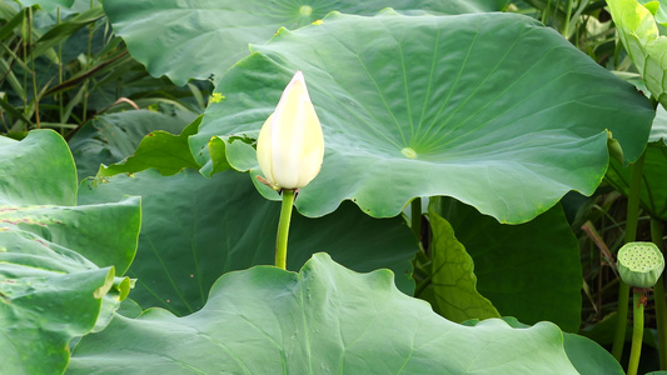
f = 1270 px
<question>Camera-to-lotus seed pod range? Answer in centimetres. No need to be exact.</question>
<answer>136</answer>
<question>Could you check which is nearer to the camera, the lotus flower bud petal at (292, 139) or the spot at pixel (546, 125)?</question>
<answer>lotus flower bud petal at (292, 139)</answer>
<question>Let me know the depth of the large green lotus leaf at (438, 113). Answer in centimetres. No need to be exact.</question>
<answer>161</answer>
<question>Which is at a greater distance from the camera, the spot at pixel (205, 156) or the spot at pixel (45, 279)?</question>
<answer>spot at pixel (205, 156)</answer>
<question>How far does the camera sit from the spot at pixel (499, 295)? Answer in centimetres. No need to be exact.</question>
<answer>176</answer>
